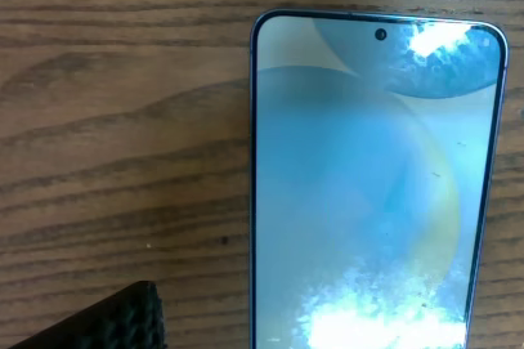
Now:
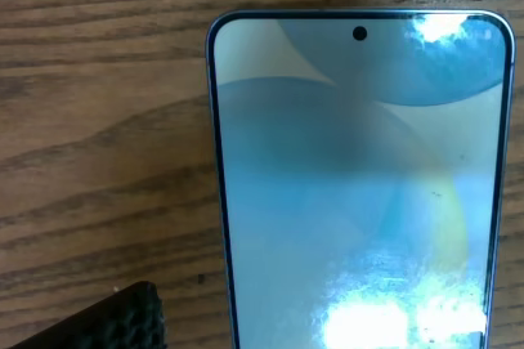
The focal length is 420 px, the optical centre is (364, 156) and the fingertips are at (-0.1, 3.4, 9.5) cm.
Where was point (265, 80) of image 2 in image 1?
[299, 68]
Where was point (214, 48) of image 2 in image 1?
[257, 39]
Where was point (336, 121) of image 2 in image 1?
[356, 107]
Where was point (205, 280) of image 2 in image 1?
[228, 241]
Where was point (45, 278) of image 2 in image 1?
[87, 232]
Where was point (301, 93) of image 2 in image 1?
[329, 81]
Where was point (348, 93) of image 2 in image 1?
[368, 83]
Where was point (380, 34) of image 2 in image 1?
[397, 36]
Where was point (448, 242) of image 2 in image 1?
[444, 220]
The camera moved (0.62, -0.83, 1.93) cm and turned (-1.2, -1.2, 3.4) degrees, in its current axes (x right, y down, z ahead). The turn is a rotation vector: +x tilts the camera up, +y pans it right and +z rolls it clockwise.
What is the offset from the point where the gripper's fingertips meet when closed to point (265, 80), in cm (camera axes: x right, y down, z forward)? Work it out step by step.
Same point in image 1: (299, 68)
Lens distortion: small
Without the rotation = (299, 68) rotated by (1.2, 1.2, -3.4) degrees = (302, 63)
Disparity in x = 302 − 265 = 37 px
Pixels from centre = 302 − 364 = -62 px
Depth = (focal length × move right − pixels from centre × move ahead) ÷ disparity = (420 × 0.62 − (-62) × 1.93) ÷ 37 = (260.4 − (-119.66)) ÷ 37 = 380.06 ÷ 37 = 10.3 cm
Right of the camera = (x − centre x) × depth ÷ focal length = (265 − 364) × 10.3 ÷ 420 = -2.4 cm
Down from the camera = (y − centre y) × depth ÷ focal length = (80 − 156) × 10.3 ÷ 420 = -1.9 cm
From the fingertips = (right, down, depth) − fingertips = (-2.4, -1.9, 10.3) − (-0.1, 3.4, 9.5) = (-2.3, -5.3, 0.8) cm
Would the fingertips close on that exact spot? no
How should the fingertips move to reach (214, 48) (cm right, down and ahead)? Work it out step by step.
Same point in image 1: (257, 39)
Lens distortion: small
Without the rotation = (257, 39) rotated by (1.2, 1.2, -3.4) degrees = (259, 36)
Disparity in x = 259 − 214 = 45 px
Pixels from centre = 259 − 364 = -105 px
Depth = (focal length × move right − pixels from centre × move ahead) ÷ disparity = (420 × 0.62 − (-105) × 1.93) ÷ 45 = (260.4 − (-202.65)) ÷ 45 = 463.05 ÷ 45 = 10.3 cm
Right of the camera = (x − centre x) × depth ÷ focal length = (214 − 364) × 10.3 ÷ 420 = -3.7 cm
Down from the camera = (y − centre y) × depth ÷ focal length = (48 − 156) × 10.3 ÷ 420 = -2.6 cm
From the fingertips = (right, down, depth) − fingertips = (-3.7, -2.6, 10.3) − (-0.1, 3.4, 9.5) = (-3.6, -6.0, 0.8) cm
Would the fingertips close on that exact spot? no
